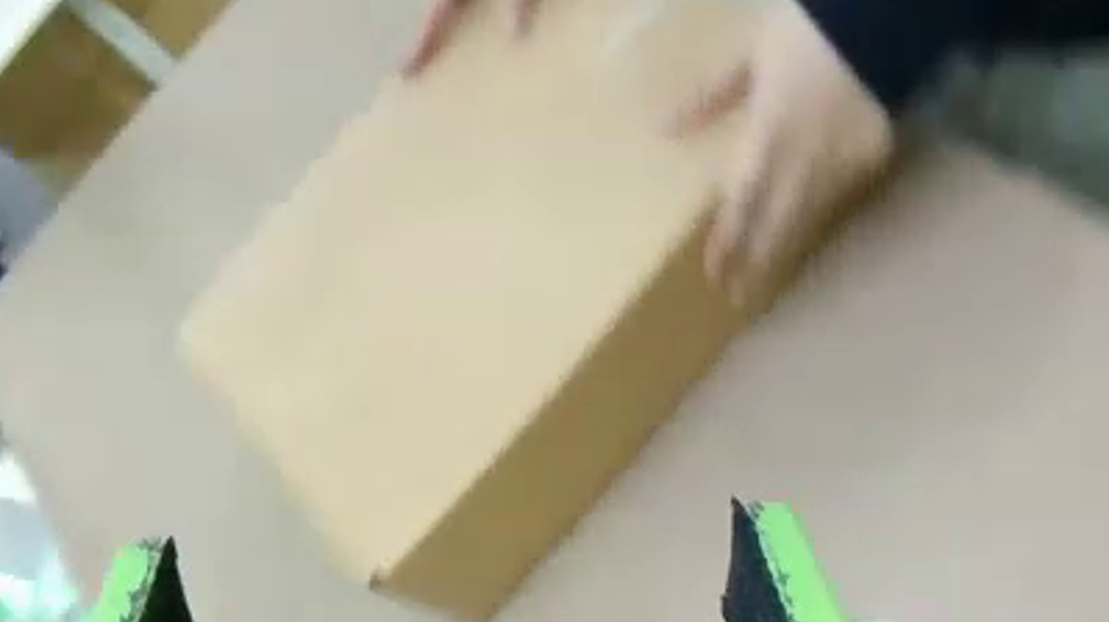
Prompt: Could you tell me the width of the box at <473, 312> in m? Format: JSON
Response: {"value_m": 0.352}

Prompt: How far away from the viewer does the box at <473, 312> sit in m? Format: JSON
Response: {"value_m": 0.514}

